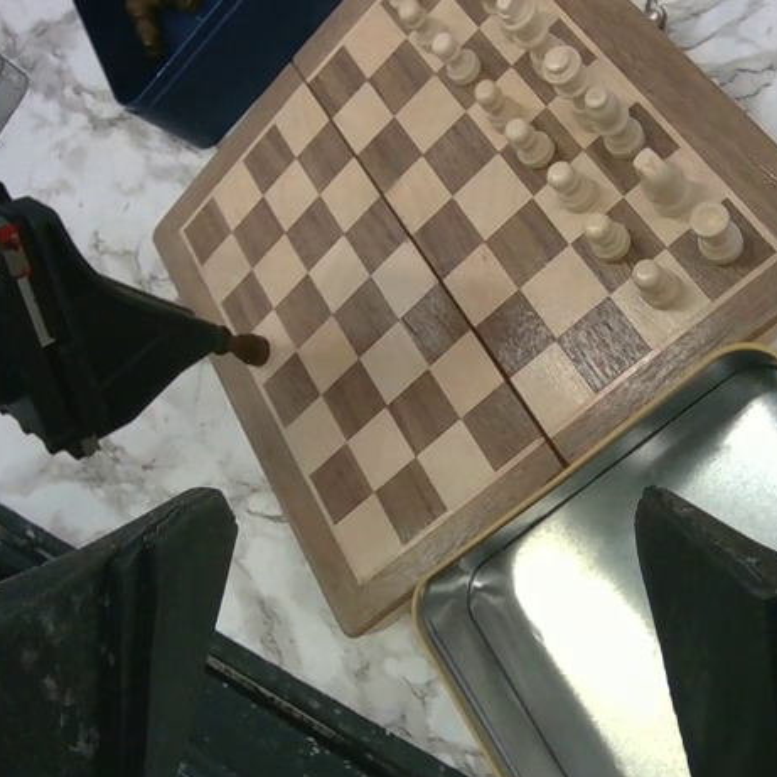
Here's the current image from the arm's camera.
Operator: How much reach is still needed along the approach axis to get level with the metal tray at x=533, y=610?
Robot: 7 cm
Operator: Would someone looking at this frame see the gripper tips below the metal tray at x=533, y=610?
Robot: no
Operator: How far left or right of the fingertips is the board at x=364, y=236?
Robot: 4 cm to the left
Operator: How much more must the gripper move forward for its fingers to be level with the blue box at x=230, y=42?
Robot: 35 cm
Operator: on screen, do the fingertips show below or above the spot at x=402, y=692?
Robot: above
